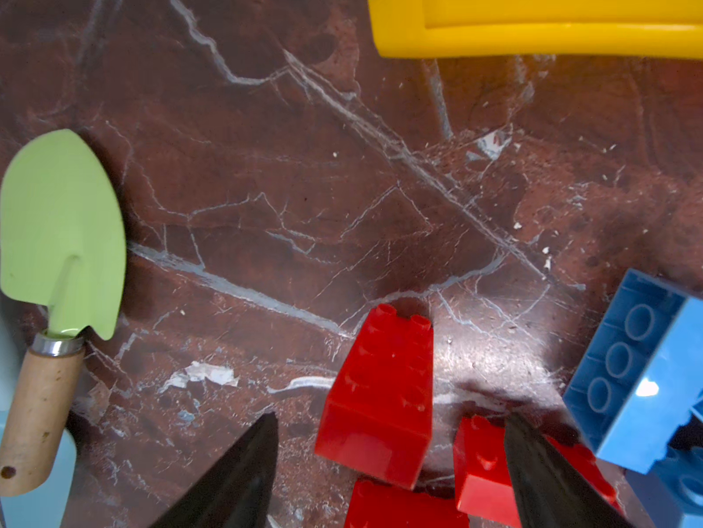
Question: To decrease the gap between the green trowel and the red lego located at 375,430 by moving only the green trowel, do I sweep it left or right in the image?
Answer: right

Question: If you read the photo like a line of Hebrew text, does the green trowel come after or before the middle?
Answer: after

Question: If a loop walks image rows from top to bottom, which of the green trowel or the red lego located at 375,430 does it hit first?
Answer: the green trowel

Question: Is the yellow container located at 651,20's pixel x-coordinate greater than half the image width?
Answer: yes

Question: Which is nearer to bumping into the top border of the picture: the red lego located at 375,430 or the green trowel?
Answer: the green trowel

Question: Suppose the green trowel and the red lego located at 375,430 were shifted, keeping their distances from the camera, so it looked straight through both. Which would be at the back, the red lego located at 375,430 or the green trowel?
Answer: the green trowel

